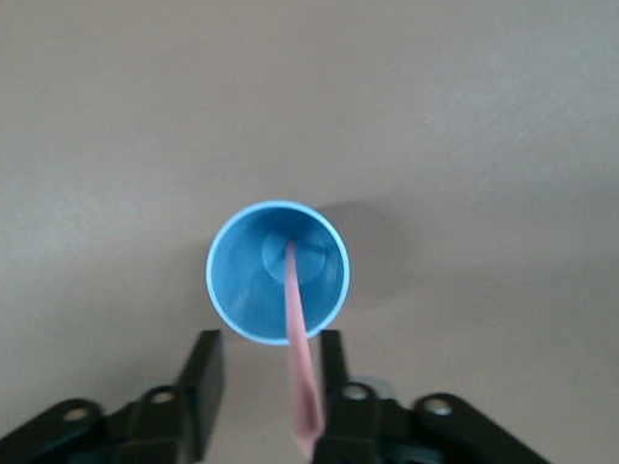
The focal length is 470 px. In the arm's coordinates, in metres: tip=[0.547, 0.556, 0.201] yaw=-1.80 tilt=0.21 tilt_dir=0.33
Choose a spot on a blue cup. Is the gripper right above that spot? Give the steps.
Blue cup: pixel (244, 272)
Where the gripper would land: (292, 313)
Gap right in the image ≈ -0.044 m
Gap up in the image ≈ 0.009 m
Image right, in the arm's axes = (cos(yaw), sin(yaw)) = (cos(-1.80), sin(-1.80)) = (-0.227, -0.974)
Image up, in the arm's axes = (-sin(yaw), cos(yaw)) = (0.974, -0.227)
Move = gap right × image right + gap up × image up = -0.044 × (-0.227, -0.974) + 0.009 × (0.974, -0.227) = (0.019, 0.041) m
New position = tip + move = (0.547, 0.556) + (0.019, 0.041) = (0.566, 0.597) m
Length of the move = √(0.019² + 0.041²) = 0.045 m
Lined up (within 0.02 m)? 0.045 ≥ 0.02, so no
